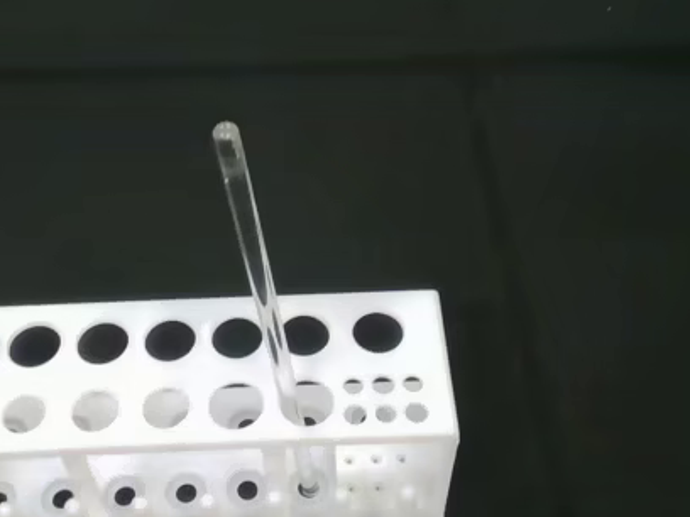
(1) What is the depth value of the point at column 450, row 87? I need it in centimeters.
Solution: Its depth is about 65.9 cm.
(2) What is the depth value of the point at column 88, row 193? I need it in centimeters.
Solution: Its depth is about 59.7 cm.
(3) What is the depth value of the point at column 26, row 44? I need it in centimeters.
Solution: Its depth is about 67.3 cm.
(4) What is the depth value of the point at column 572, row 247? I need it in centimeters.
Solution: Its depth is about 58.3 cm.
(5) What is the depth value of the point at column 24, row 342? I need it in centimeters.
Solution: Its depth is about 44.3 cm.
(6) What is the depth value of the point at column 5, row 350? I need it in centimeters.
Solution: Its depth is about 43.1 cm.
